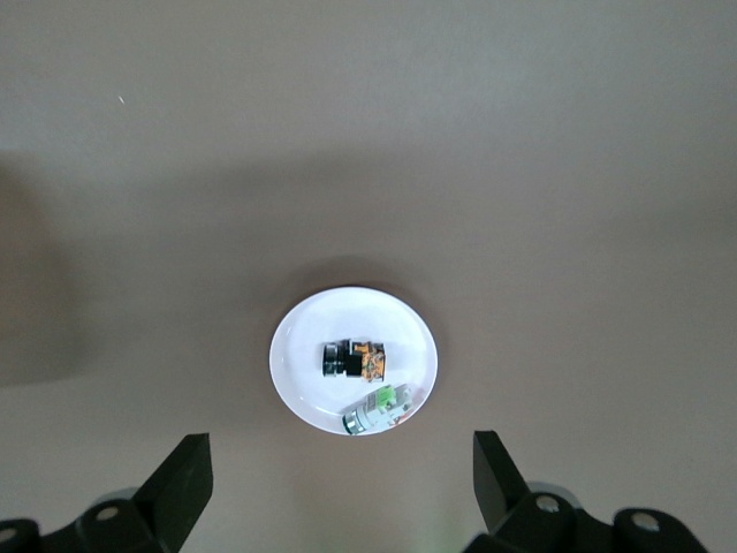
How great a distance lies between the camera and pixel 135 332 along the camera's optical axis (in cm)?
49.9

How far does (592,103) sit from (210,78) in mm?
357

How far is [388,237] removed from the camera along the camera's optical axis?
0.46 m

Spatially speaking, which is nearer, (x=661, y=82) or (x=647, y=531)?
(x=647, y=531)

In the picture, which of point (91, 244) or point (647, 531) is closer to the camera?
point (647, 531)

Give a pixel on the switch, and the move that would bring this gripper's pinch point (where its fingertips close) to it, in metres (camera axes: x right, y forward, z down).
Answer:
(377,410), offset (0.018, 0.323, 0.085)

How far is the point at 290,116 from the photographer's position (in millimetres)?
421

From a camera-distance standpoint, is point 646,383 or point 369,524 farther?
point 369,524

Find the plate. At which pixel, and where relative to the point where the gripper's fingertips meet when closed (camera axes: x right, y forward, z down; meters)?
(302,347), offset (-0.066, 0.333, 0.017)

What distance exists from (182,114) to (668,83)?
0.45 m

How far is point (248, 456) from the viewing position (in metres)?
0.56

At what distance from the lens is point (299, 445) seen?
0.55 meters

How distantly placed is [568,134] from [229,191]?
334 mm

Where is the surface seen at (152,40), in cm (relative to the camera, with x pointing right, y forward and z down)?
(-19.8, 40.0, -21.5)

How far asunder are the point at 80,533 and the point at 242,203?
382 mm

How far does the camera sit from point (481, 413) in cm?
52.9

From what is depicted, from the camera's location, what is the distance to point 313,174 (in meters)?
0.44

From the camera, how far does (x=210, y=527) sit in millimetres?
595

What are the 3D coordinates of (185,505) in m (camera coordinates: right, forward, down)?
(-0.054, 0.128, 0.066)
